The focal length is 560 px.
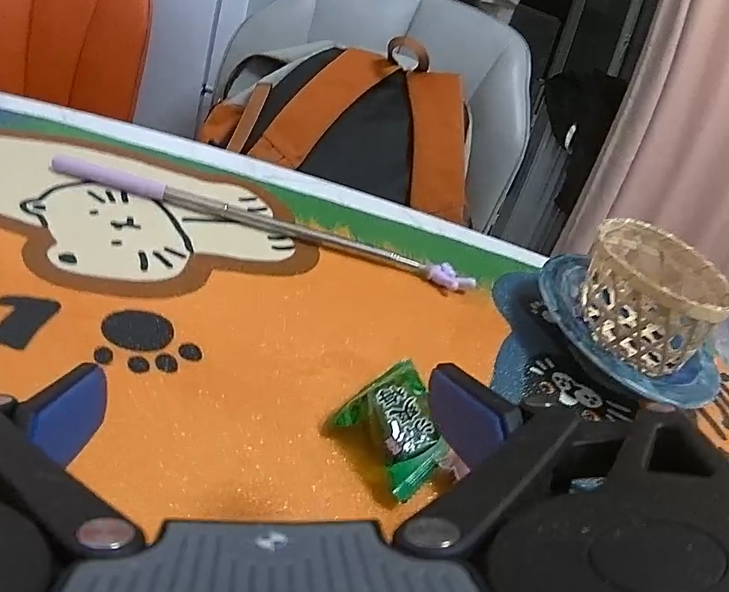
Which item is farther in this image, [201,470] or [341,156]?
[341,156]

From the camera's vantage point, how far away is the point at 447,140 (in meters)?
0.666

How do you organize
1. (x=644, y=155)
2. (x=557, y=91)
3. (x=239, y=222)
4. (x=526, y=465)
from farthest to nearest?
(x=557, y=91) > (x=644, y=155) > (x=239, y=222) > (x=526, y=465)

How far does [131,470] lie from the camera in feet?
0.663

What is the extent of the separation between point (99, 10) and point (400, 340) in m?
0.827

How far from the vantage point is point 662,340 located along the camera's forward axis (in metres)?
0.317

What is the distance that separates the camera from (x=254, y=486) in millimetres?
217

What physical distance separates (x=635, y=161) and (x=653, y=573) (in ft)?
5.212

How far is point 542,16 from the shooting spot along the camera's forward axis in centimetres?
274.1

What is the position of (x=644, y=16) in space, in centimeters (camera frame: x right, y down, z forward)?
(121.6, -109.2, 189.5)

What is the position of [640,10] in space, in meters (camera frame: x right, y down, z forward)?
(1.232, -1.150, 1.943)

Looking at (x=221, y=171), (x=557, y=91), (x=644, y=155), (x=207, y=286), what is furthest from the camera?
(x=557, y=91)

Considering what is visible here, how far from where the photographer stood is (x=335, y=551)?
61 mm

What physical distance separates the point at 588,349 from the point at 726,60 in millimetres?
1441

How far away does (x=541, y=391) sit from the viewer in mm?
326

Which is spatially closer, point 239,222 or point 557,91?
point 239,222

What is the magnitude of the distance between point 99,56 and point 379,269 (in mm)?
741

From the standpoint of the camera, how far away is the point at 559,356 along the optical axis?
0.360 metres

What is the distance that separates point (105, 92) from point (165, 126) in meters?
0.193

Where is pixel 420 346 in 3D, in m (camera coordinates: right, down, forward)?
(0.033, 0.029, 0.326)

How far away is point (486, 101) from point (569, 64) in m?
2.433

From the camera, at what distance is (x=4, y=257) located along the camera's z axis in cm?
26.6

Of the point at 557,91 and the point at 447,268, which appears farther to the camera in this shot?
the point at 557,91
